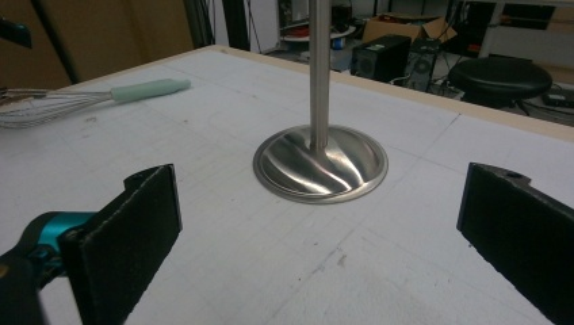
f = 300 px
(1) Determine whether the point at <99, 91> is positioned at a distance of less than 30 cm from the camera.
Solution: no
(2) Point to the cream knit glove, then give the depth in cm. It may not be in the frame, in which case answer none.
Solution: none
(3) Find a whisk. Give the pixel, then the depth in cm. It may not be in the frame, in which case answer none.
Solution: <145, 90>, 49.5 cm
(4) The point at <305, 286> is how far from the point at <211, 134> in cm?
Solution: 24.7 cm
